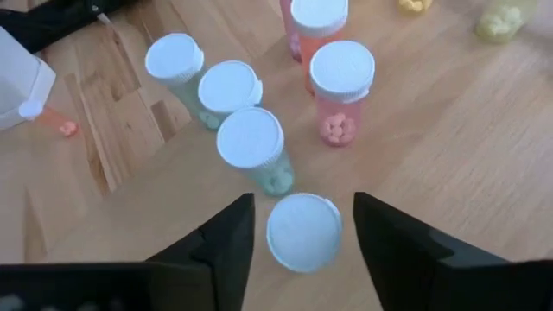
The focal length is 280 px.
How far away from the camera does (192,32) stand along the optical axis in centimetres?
41.6

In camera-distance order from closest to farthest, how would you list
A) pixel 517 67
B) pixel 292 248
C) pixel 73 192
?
pixel 292 248 < pixel 517 67 < pixel 73 192

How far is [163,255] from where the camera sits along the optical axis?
0.060 meters

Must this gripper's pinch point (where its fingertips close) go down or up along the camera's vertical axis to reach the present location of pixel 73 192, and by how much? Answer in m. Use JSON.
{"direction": "down", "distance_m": 0.029}

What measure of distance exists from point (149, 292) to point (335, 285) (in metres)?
0.125

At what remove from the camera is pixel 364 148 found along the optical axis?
16.4 cm

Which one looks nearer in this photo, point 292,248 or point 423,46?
point 292,248

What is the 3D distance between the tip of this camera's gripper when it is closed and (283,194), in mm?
53

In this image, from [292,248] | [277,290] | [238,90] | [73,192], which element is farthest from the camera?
[73,192]

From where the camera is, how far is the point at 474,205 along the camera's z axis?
0.475 ft

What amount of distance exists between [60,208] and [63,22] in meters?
0.308

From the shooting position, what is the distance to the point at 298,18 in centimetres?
13.0

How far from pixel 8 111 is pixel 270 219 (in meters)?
0.485

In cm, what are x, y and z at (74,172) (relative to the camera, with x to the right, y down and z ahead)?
(-27.2, 2.3, 36.2)

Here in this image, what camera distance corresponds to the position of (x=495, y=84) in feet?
0.541

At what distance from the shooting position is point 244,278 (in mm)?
85

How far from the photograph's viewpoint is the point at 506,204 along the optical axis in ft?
0.467

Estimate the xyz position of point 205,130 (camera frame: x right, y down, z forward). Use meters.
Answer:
(-0.051, -0.017, 0.186)

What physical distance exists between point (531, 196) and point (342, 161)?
97mm

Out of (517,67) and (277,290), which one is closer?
(277,290)

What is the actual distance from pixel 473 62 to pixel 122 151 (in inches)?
15.03

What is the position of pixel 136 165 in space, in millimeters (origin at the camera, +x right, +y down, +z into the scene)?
(-183, 13, 351)

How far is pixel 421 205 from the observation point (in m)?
0.149

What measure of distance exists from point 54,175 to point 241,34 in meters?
0.315

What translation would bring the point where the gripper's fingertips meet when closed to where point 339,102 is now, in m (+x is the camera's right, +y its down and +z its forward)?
(0.013, -0.041, 0.008)

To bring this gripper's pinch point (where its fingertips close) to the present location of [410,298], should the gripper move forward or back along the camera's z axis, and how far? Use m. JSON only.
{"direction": "back", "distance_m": 0.041}

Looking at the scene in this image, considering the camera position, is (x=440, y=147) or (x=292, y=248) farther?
(x=440, y=147)
